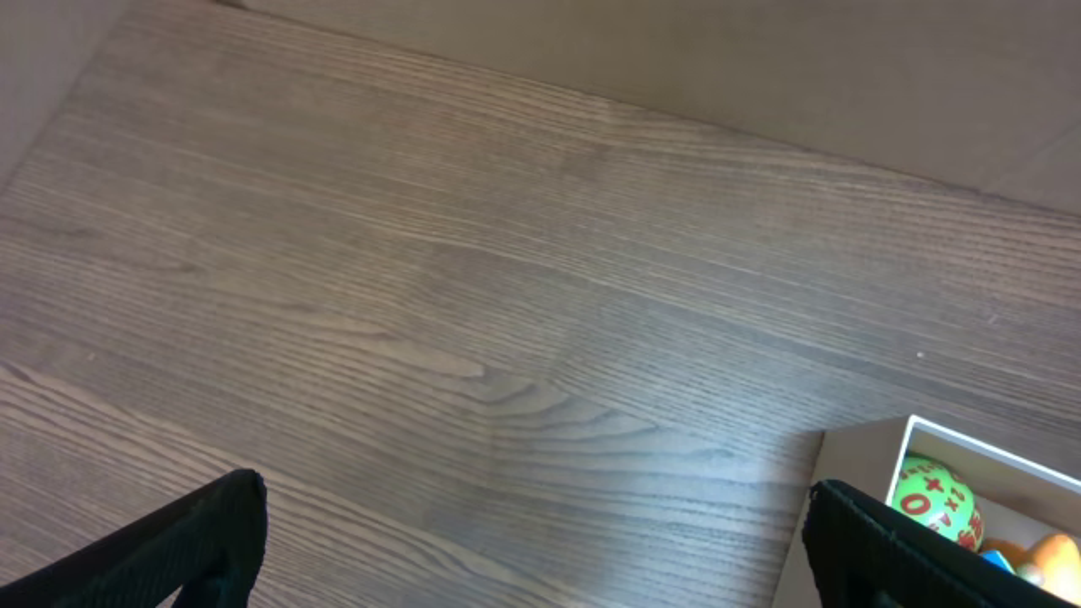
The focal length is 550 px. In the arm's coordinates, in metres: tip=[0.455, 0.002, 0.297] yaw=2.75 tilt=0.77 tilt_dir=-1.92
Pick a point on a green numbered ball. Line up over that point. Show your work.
Green numbered ball: at (933, 495)
Spot straight below the gripper: (557, 489)
Gap right in the picture ≈ 0.215 m
Gap up in the picture ≈ -0.002 m
Picture right, in the arm's axes = (cos(yaw), sin(yaw)) = (cos(2.75), sin(2.75)) = (-0.924, 0.382)
Picture up, in the arm's axes = (-sin(yaw), cos(yaw)) = (-0.382, -0.924)
Move = gap right · picture right + gap up · picture up = 0.215 · (-0.924, 0.382) + (-0.002) · (-0.382, -0.924) = (-0.198, 0.084) m
New position = tip + move = (0.455, 0.002) + (-0.198, 0.084) = (0.257, 0.086) m
Length of the move = √((-0.198)² + 0.084²) = 0.215 m
Lined up before the move (within 0.02 m)? 0.215 ≥ 0.02, so no
